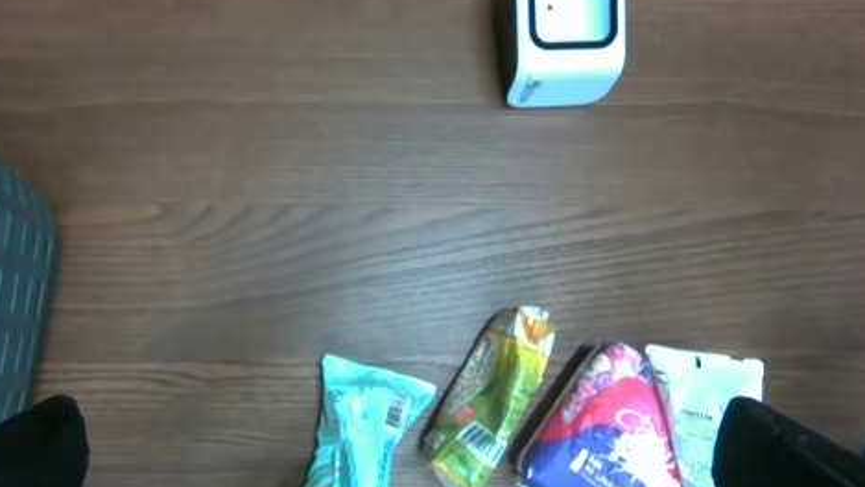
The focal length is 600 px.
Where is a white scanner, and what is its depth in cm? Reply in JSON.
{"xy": [568, 21], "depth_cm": 46.8}
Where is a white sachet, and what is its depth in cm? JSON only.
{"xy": [698, 438], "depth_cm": 44.4}
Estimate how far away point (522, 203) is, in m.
0.51
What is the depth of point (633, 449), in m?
0.41
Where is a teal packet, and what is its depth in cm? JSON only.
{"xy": [349, 476], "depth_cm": 41.3}
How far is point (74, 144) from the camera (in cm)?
48.3
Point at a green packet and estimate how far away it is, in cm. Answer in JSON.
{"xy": [489, 427], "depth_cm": 40.7}
